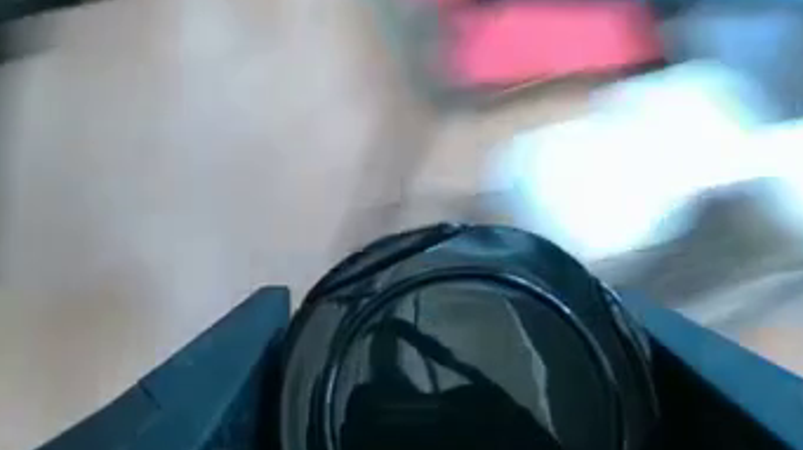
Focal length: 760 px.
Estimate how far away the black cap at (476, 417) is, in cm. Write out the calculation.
Physical size ≈ 3.9 cm
Edges: (279, 417), (658, 417)
Size in the image = 658 − 279 = 379 px
Distance = focal length × physical size / size in the image = 760 × 3.9 / 379 = 7.8 cm
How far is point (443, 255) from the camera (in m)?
0.08
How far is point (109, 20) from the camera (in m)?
0.39
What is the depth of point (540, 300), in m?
0.08
